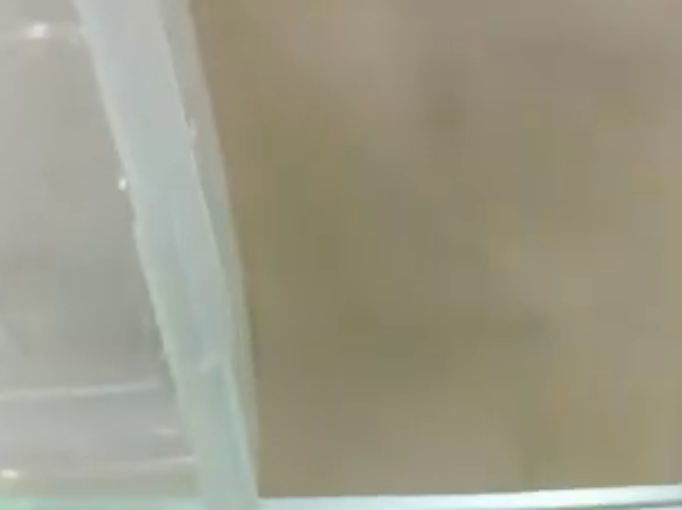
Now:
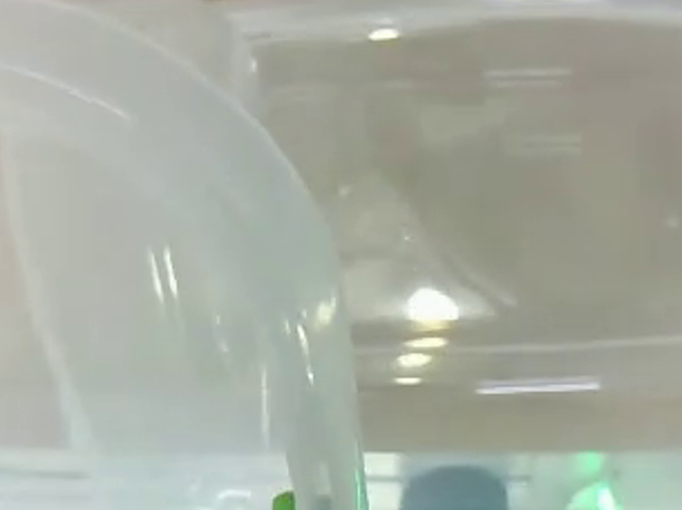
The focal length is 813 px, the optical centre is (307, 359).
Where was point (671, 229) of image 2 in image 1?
out of view
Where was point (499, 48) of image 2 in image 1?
out of view
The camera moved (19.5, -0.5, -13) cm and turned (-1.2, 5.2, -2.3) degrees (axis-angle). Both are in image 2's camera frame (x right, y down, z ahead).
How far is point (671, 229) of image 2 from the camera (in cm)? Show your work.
Same point in image 1: out of view, so can't triangulate
Estimated depth ~ 30.4 cm
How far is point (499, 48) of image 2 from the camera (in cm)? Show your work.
Same point in image 1: out of view, so can't triangulate
Estimated depth ~ 27.0 cm
